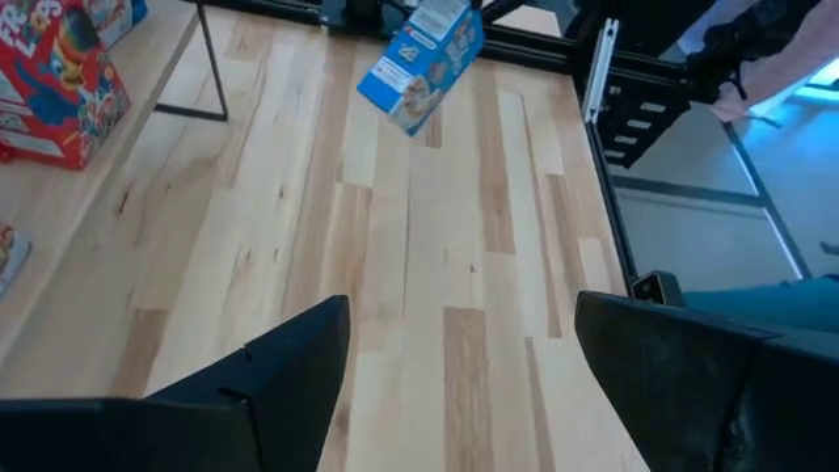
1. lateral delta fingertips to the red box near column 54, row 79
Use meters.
The lateral shift required before the jaws line up with the red box near column 54, row 79 is 0.230 meters left.
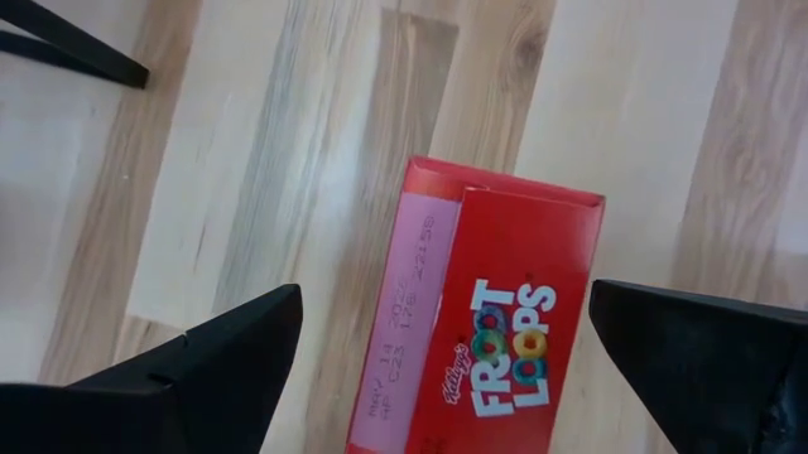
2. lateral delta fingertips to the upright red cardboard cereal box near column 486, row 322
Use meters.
The lateral shift required before the jaws line up with the upright red cardboard cereal box near column 486, row 322 is 0.011 meters right.
